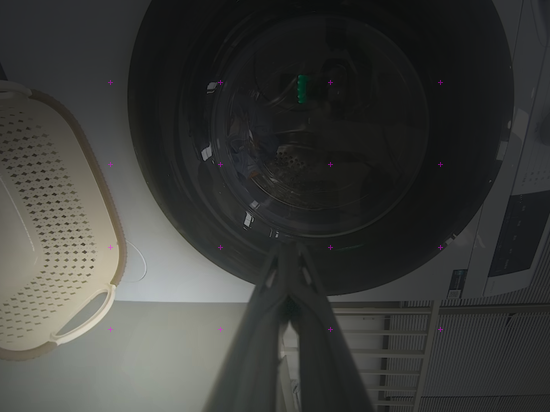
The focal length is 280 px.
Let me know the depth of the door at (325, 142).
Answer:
383 mm
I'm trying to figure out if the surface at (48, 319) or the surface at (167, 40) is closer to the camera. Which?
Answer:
the surface at (167, 40)
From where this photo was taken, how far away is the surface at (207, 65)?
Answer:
331 mm
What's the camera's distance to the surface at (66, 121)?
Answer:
367 mm
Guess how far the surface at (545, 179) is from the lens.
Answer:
357 mm
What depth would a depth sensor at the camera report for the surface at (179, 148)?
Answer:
365 mm
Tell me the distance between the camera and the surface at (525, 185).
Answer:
362 mm
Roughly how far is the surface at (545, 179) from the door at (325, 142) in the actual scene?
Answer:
319 mm
